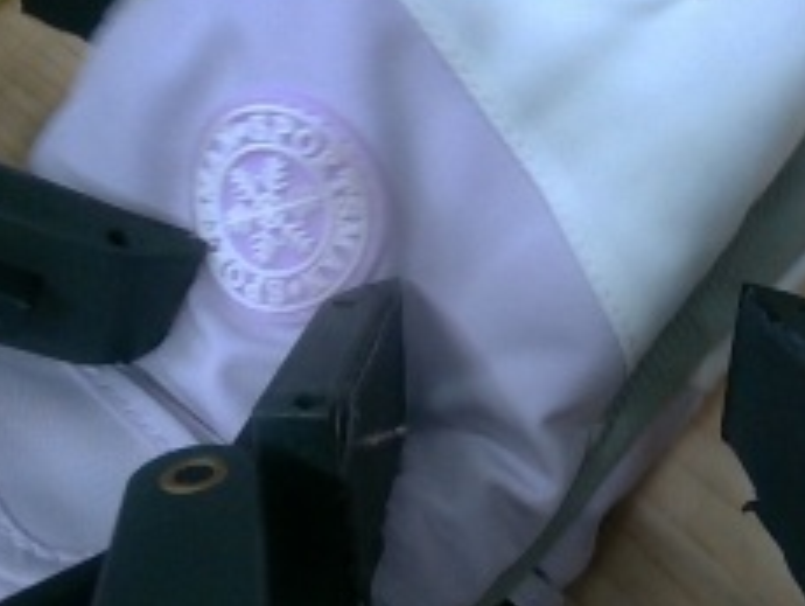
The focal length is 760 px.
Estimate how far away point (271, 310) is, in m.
0.099
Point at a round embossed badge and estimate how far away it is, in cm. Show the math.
Location: (285, 180)
Endpoints: (287, 99), (287, 310)
Size in pixels = 310 - 99 = 211 px
Actual size: about 2.6 cm
Depth = focal length * actual size / size in pixels = 760 * 2.6 / 211 = 9.4 cm
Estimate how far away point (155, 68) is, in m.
0.096
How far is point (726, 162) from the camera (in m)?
0.094
